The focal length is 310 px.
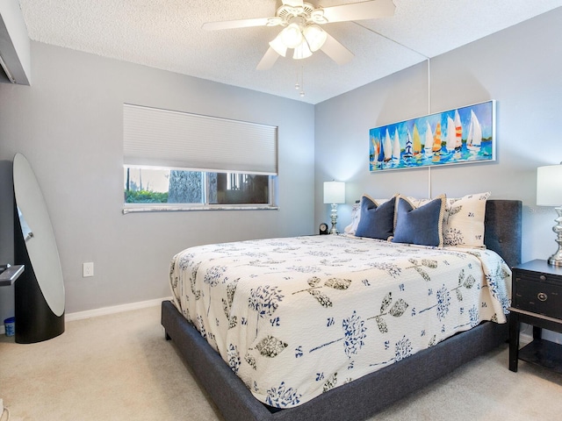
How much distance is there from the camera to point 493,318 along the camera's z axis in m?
2.09

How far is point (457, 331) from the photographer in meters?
1.89

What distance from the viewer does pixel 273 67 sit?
323 cm

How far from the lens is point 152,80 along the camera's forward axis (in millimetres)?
3219

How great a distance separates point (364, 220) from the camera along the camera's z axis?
119 inches

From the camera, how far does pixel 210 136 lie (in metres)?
3.61

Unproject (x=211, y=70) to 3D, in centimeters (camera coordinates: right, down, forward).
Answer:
(-75, -150, 330)

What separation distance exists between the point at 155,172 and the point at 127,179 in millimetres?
295

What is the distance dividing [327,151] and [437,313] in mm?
2852

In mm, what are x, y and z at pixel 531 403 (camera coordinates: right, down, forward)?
(1355, 1042, 1668)

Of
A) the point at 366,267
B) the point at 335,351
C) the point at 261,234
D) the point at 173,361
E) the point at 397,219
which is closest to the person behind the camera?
the point at 335,351

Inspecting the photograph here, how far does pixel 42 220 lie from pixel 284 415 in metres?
2.62

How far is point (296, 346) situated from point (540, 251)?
2.21m

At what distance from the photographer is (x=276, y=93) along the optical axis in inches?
157

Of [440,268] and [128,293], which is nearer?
[440,268]

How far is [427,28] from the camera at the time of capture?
2490 mm

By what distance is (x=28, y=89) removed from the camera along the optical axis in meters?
2.67

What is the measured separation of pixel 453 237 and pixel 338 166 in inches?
75.0

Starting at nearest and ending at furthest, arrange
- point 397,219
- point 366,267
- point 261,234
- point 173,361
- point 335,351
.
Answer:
point 335,351 → point 366,267 → point 173,361 → point 397,219 → point 261,234

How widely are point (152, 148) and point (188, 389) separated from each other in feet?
7.84

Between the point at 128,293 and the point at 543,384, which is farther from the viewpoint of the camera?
the point at 128,293

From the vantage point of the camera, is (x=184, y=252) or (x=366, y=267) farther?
(x=184, y=252)

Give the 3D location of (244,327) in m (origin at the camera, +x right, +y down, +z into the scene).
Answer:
(-0.16, 0.51, 1.33)
